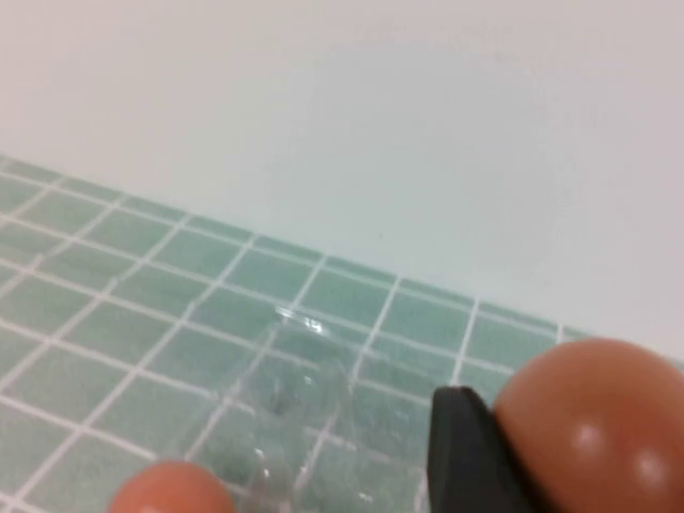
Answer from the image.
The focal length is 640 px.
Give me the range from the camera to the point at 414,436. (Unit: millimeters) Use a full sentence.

The distance from the camera to the point at 414,436 is 294 mm.

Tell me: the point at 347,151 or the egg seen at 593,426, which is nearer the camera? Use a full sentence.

Looking at the point at 347,151 and the egg seen at 593,426, the camera sits closer to the egg seen at 593,426.

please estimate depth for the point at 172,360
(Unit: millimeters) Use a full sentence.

The z-distance from the camera to the point at 172,360 is 313 mm.

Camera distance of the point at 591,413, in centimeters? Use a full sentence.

Measured from the camera, the point at 591,413 is 10.3 cm away.

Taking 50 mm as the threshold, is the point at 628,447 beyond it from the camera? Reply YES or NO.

YES

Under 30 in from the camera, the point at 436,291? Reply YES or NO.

YES

